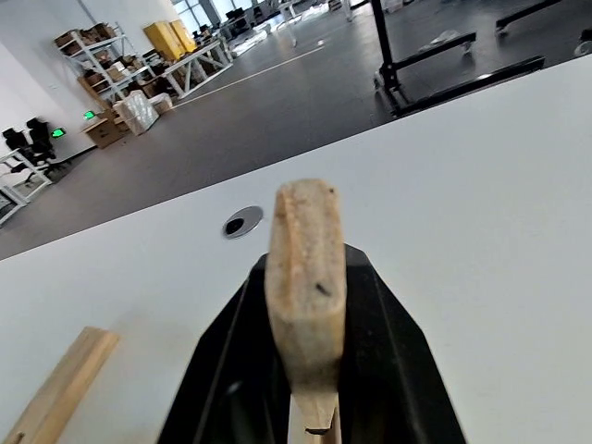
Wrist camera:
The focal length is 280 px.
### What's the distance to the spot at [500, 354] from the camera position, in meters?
I'd say 0.158 m.

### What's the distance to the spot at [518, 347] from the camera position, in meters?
I'd say 0.158 m.

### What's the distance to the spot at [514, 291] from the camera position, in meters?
I'd say 0.179 m.

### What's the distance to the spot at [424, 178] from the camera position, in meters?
I'd say 0.279 m.

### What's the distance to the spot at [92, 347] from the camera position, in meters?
I'd say 0.274 m.

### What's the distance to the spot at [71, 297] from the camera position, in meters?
I'd say 0.386 m.

